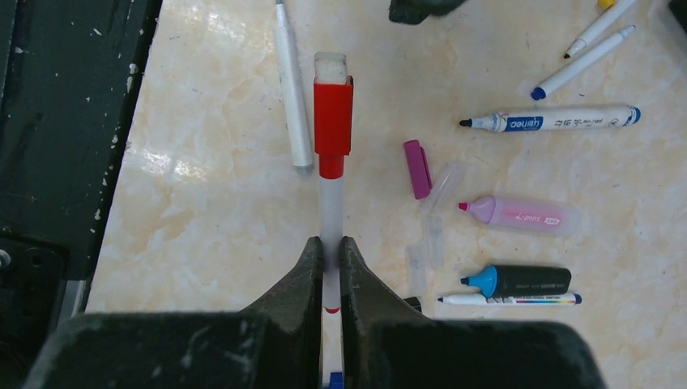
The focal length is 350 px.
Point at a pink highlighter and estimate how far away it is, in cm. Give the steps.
Location: (535, 215)
Opposite edges: (516, 228), (521, 199)
Apparent span = sqrt((521 - 516)**2 + (228 - 199)**2) = 29 px
Physical span ~ 2.3 cm
Depth = focal length * physical span / apparent span = 350 * 2.3 / 29 = 27.8 cm
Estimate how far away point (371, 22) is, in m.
0.226
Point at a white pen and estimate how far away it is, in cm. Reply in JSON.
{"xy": [284, 44], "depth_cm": 21.8}
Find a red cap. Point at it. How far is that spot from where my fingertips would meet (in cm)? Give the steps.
Where the fingertips would meet: at (334, 245), depth ~ 14.9 cm
Red cap: at (332, 95), depth ~ 10.5 cm
Forward = object depth - fingertip depth = 10.5 - 14.9 = -4.4 cm
Right of the fingertips ~ 0.1 cm
Down from the fingertips ~ -5.1 cm
Straight-line distance = sqrt(forward**2 + right**2 + down**2) = sqrt((-4.4)**2 + 0.1**2 + (-5.1)**2) = 6.7 cm
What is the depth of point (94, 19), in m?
0.202
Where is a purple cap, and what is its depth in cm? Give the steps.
Location: (418, 168)
Opposite edges: (412, 140), (424, 197)
Apparent span = sqrt((424 - 412)**2 + (197 - 140)**2) = 58 px
Physical span ~ 4.2 cm
Depth = focal length * physical span / apparent span = 350 * 4.2 / 58 = 25.3 cm
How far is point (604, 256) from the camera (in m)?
0.306
